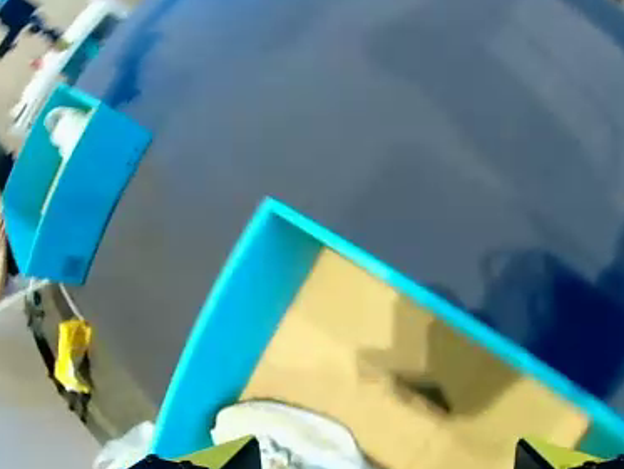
[INFO] the spot at x=432, y=108 depth value: 0.400m
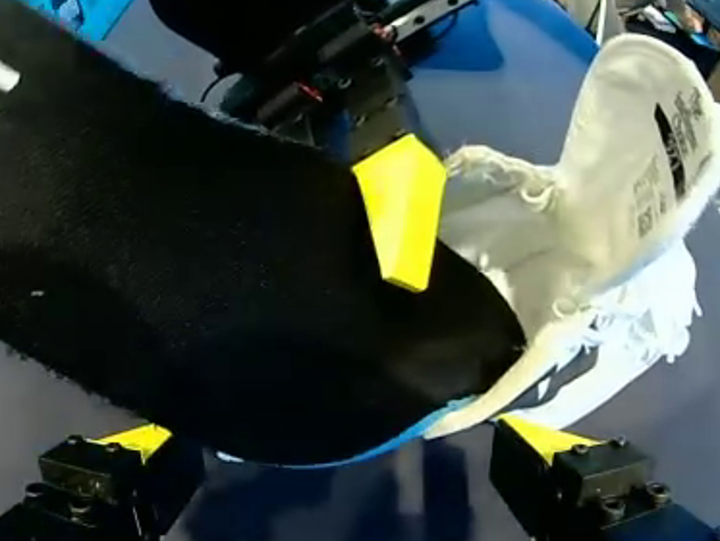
[INFO] the spot at x=288, y=511 depth value: 0.163m
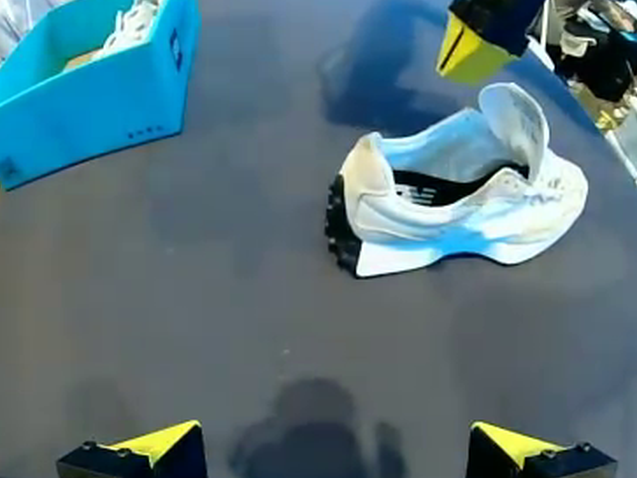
[INFO] the spot at x=158, y=303 depth value: 0.321m
